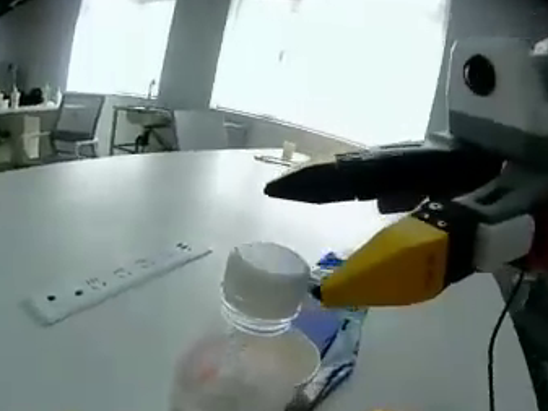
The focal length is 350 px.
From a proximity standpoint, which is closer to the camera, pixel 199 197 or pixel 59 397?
pixel 59 397

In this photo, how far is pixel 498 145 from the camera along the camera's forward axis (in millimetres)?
154

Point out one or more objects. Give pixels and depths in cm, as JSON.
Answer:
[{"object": "blue packet", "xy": [334, 346], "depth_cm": 35.9}, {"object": "power strip", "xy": [116, 281], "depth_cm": 37.4}, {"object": "bottle", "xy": [230, 395], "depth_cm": 12.1}]

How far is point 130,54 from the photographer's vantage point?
3236mm

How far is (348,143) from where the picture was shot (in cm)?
244.8

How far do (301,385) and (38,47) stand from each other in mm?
5626

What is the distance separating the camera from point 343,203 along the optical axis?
1.091 metres

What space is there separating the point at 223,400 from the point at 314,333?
0.836ft

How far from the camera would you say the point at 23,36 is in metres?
3.960

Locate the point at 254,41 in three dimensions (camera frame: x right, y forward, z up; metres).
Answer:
(-0.119, 2.664, 1.396)

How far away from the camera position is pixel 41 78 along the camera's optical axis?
153.96 inches

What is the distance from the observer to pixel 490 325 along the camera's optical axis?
0.530 m

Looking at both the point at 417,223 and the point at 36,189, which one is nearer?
the point at 417,223

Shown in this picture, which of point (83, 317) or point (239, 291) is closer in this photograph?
point (239, 291)

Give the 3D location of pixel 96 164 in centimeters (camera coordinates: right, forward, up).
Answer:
(-49.4, 88.0, 13.3)

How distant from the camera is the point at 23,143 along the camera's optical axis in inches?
99.21

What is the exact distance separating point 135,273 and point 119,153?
2.879 metres

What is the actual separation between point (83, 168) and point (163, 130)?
86.95 inches
